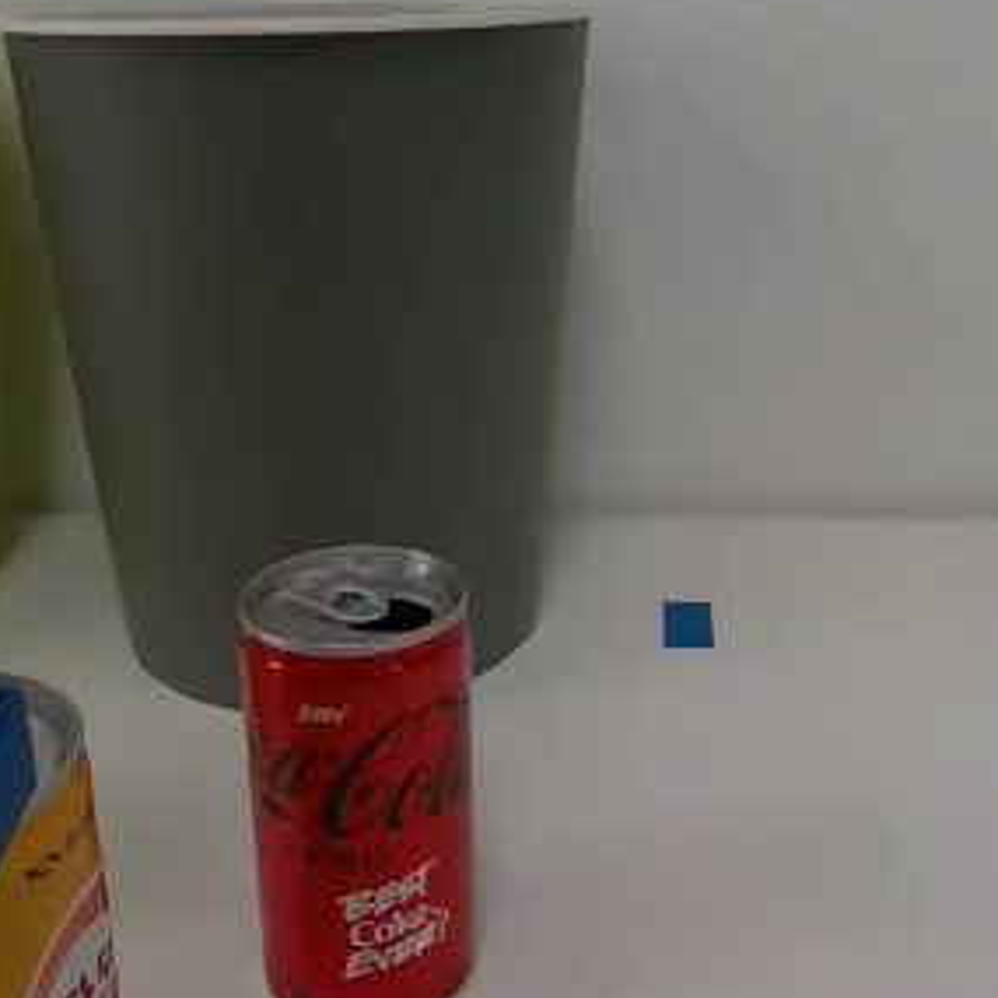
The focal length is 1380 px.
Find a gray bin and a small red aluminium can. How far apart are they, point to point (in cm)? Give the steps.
Gray bin: at (271, 285), depth ≈ 41.5 cm
Small red aluminium can: at (351, 688), depth ≈ 29.8 cm
Offset across the image ≈ 9.8 cm
Depth offset = 41.5 - 29.8 = 11.7 cm
Distance = √(offset across the image² + depth offset²) = √(9.8² + 11.7²) = 15.3 cm
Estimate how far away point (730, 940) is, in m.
0.355
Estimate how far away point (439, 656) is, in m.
0.307
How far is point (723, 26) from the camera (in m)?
0.573
